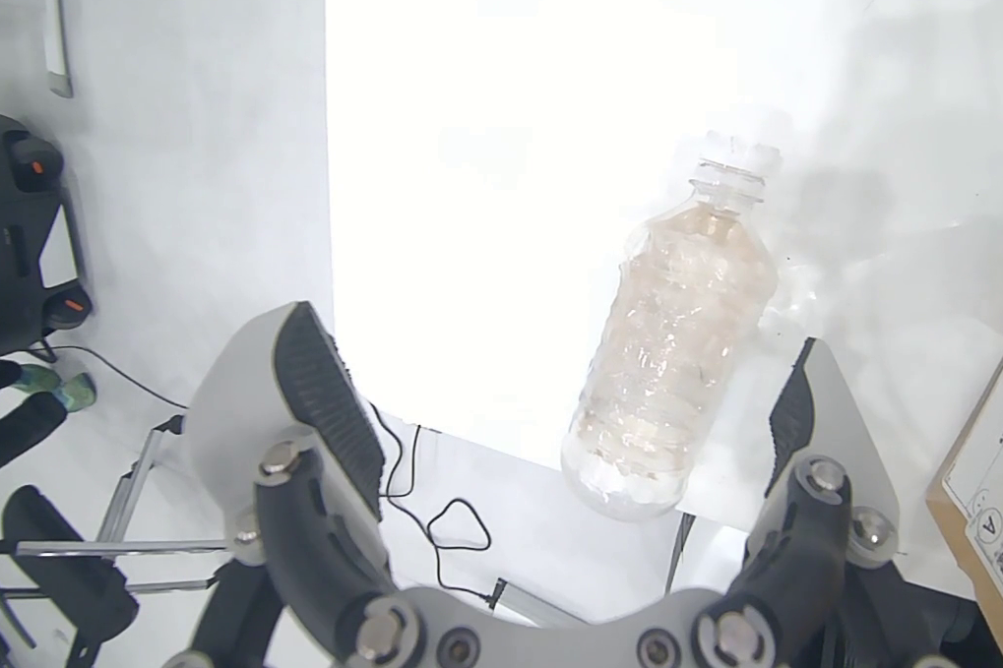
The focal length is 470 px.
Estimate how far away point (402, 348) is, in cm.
31.5
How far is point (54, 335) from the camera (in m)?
1.578
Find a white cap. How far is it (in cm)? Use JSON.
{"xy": [730, 151], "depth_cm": 21.8}
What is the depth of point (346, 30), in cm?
25.5
